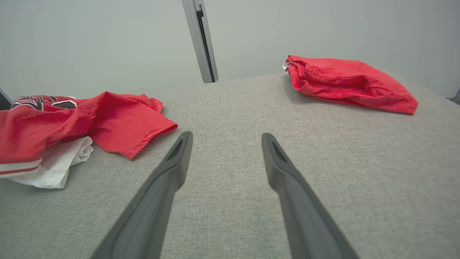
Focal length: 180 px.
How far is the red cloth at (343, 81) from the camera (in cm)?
23.4
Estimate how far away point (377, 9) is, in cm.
51.4
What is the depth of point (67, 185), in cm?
20.4
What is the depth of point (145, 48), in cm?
61.7
